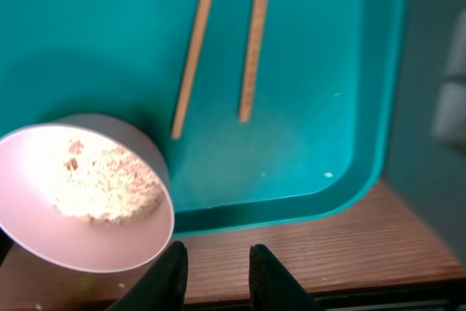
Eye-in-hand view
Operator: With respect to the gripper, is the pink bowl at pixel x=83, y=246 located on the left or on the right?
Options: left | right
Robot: left
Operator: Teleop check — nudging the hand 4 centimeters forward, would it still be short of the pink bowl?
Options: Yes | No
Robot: Yes
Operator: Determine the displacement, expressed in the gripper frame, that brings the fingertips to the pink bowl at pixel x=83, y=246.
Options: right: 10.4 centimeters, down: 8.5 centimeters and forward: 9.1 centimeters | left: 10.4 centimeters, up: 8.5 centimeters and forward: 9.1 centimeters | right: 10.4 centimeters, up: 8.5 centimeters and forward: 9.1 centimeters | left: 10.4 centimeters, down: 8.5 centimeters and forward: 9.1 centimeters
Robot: left: 10.4 centimeters, down: 8.5 centimeters and forward: 9.1 centimeters
